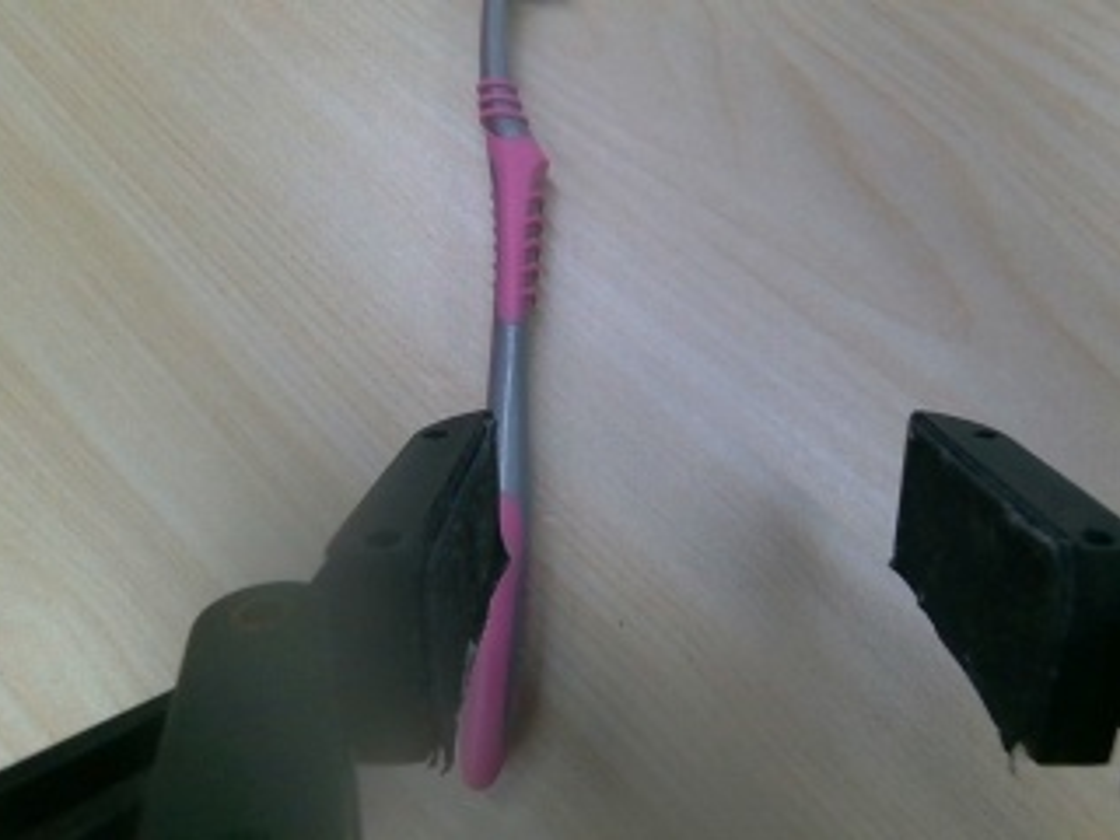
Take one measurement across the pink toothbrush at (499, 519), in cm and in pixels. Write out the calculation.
True span ≈ 13.5 cm
Endpoints: (492, 782), (513, 82)
Span in the image = sqrt((513 - 492)^2 + (782 - 82)^2) = 700 px
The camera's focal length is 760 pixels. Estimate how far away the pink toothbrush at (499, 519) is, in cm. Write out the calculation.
Depth = focal length * true span / span in the image = 760 * 13.5 / 700 = 14.7 cm
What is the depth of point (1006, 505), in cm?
7.7
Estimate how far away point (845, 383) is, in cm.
14.6
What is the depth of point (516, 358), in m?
0.147
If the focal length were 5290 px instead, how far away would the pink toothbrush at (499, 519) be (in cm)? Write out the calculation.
Depth = focal length * true span / span in the image = 5290 * 13.5 / 700 = 102.0 cm
